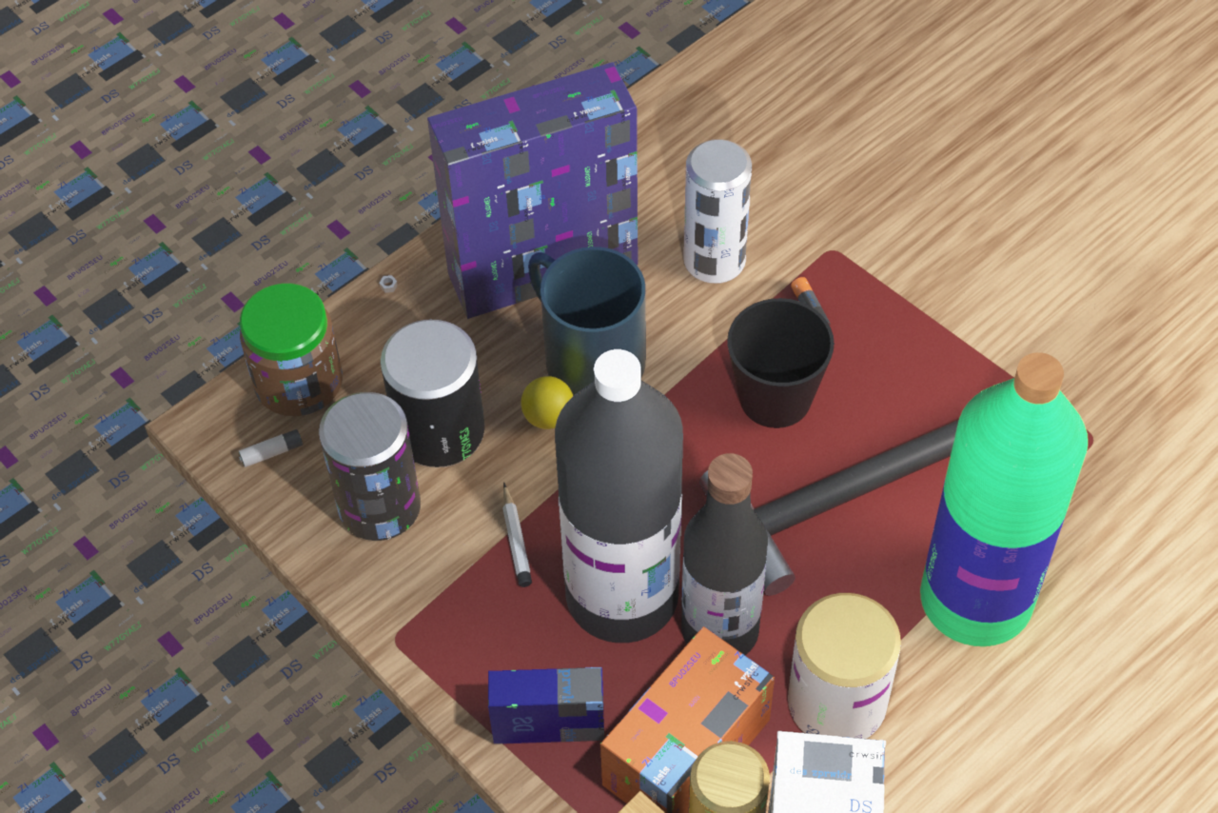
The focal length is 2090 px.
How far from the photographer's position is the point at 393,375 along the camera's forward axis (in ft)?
5.270

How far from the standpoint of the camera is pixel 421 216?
2.845 metres

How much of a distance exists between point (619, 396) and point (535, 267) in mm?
373

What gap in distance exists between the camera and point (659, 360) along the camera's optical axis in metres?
1.743

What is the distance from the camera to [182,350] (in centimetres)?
273.1

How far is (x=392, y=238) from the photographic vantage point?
282.5 cm

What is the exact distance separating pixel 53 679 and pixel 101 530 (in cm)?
20.4

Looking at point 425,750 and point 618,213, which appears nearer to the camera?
point 618,213

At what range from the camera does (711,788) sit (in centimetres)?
139.3

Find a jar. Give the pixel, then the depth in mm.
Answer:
[290, 349], 1640 mm

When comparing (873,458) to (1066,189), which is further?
(1066,189)

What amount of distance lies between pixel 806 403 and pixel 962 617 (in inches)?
8.79

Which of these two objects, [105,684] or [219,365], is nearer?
[105,684]

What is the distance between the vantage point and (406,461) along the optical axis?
1.588 meters

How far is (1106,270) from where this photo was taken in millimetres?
1786

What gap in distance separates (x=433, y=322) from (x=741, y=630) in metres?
0.340

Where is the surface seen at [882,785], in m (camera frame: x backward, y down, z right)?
(-1.310, 0.237, 0.171)

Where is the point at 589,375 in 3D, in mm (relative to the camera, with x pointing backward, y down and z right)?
(-1687, -25, -16)
